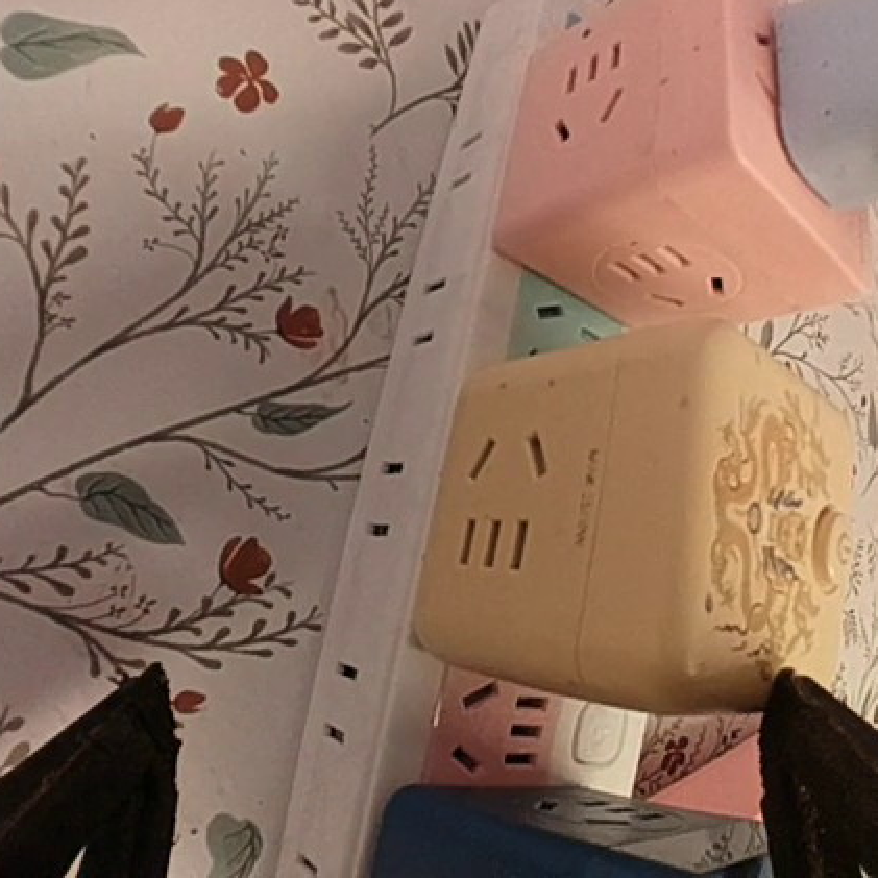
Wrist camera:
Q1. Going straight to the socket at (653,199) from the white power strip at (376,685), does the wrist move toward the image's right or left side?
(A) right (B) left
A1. A

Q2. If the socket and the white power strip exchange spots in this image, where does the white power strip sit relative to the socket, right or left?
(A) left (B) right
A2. B

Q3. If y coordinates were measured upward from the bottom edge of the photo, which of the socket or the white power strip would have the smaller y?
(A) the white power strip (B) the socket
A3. A

